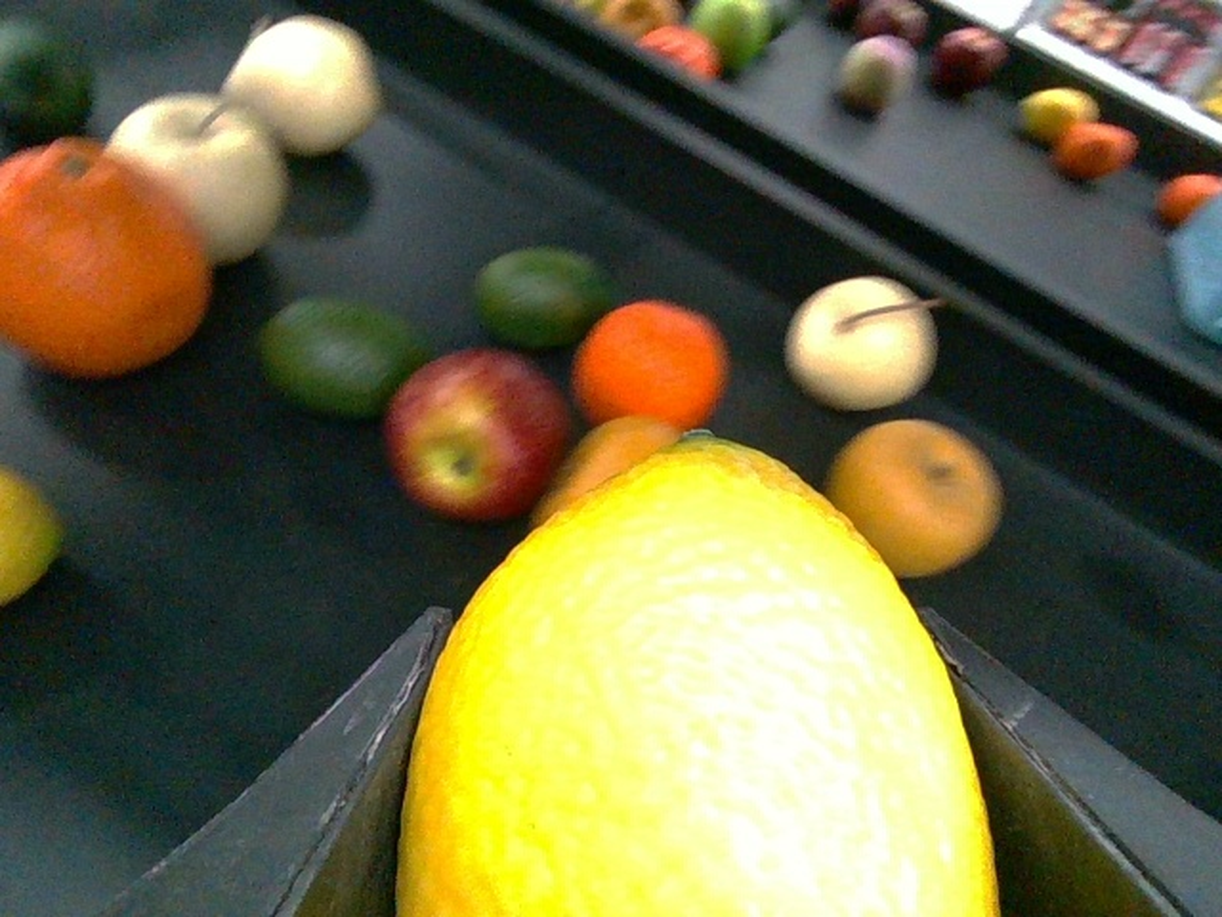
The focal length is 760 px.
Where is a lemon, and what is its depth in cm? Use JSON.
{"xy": [697, 707], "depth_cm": 6.5}
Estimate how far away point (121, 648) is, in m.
0.29
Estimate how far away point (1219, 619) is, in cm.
52.0
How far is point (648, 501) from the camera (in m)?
0.08
